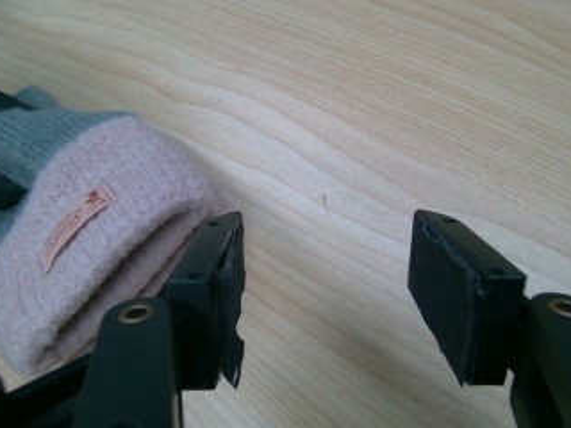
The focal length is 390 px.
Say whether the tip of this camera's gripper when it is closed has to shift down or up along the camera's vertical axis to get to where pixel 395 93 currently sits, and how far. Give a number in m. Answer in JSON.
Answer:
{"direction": "up", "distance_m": 0.062}

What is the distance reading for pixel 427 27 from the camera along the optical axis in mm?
194

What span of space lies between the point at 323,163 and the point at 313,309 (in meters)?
0.063

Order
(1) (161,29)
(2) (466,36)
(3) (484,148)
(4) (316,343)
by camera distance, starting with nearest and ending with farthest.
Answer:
(4) (316,343)
(3) (484,148)
(2) (466,36)
(1) (161,29)

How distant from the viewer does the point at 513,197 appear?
0.149m

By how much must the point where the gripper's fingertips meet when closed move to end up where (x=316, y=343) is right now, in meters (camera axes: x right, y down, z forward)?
(-0.001, 0.039, 0.023)

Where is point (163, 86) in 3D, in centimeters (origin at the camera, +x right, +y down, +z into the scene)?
(-6.3, -6.6, 20.1)

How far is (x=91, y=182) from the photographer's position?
0.137m

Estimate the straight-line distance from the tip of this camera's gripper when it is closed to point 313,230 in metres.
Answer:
0.042

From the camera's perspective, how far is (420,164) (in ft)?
0.526

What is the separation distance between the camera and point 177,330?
70 millimetres

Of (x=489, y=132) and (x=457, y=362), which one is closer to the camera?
(x=457, y=362)

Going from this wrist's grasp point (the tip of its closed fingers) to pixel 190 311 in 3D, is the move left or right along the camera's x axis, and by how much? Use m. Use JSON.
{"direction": "left", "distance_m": 0.029}

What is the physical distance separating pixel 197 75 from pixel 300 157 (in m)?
0.076

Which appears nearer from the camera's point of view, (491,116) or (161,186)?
(161,186)

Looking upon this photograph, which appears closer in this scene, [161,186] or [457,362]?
[457,362]

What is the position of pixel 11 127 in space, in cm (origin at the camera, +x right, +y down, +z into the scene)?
(-10.5, -3.3, 15.0)

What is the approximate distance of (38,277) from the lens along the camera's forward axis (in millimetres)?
129

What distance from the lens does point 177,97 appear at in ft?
0.644

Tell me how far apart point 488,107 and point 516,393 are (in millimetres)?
137

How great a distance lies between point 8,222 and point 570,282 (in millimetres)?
202

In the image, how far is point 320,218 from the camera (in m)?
0.156

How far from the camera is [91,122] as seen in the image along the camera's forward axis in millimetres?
150

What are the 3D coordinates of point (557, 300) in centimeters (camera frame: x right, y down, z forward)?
(4.8, 1.5, 6.7)

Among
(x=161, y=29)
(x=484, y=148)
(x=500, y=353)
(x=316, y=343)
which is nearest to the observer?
(x=500, y=353)

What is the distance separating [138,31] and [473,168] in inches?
7.69

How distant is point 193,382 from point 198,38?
19.3cm
